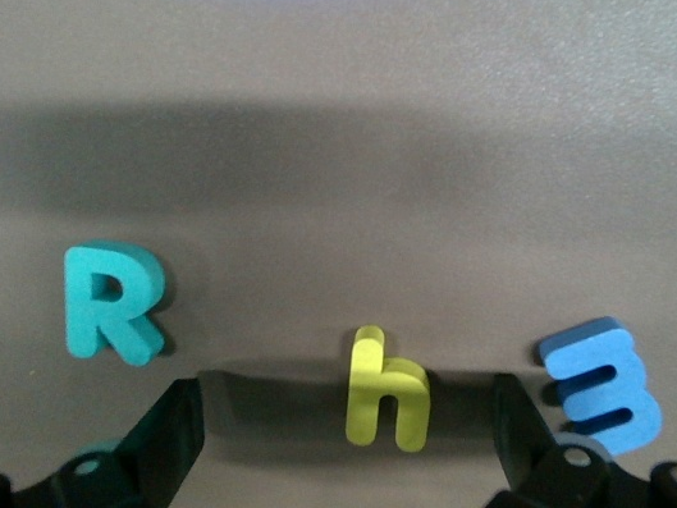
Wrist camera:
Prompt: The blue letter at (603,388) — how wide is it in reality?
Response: About 2.4 centimetres

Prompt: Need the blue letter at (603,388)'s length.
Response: About 3.8 centimetres

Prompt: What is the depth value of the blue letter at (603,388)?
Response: About 13.3 centimetres

